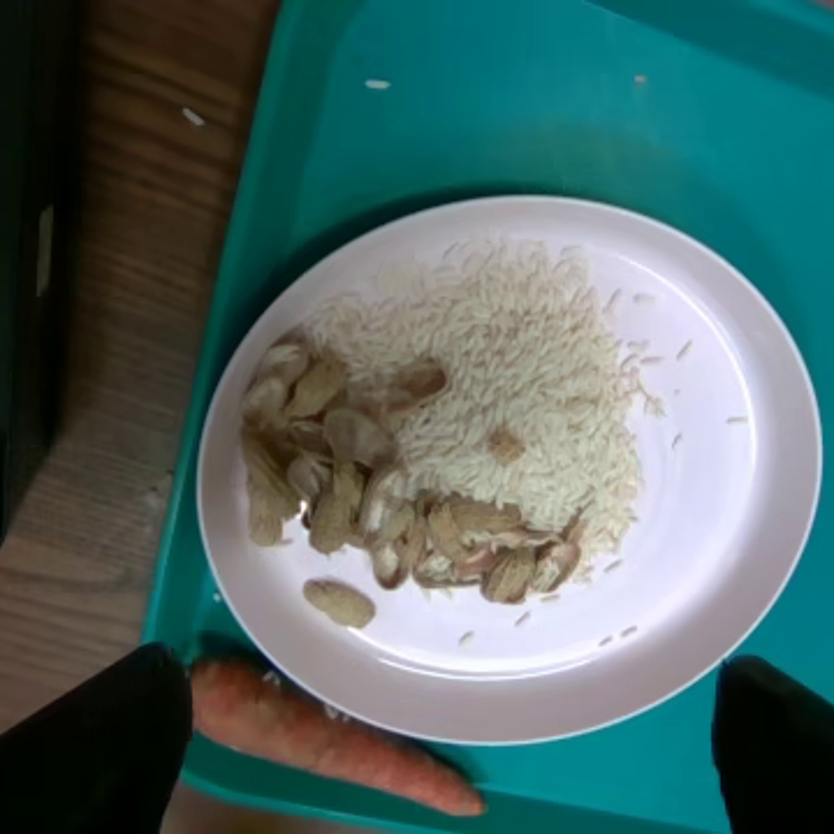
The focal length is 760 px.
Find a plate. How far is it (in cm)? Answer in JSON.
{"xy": [547, 675], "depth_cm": 27.2}
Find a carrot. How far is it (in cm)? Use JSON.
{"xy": [258, 717], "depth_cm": 25.7}
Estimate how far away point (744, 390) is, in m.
0.231
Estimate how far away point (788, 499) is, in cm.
23.5
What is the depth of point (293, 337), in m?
0.214
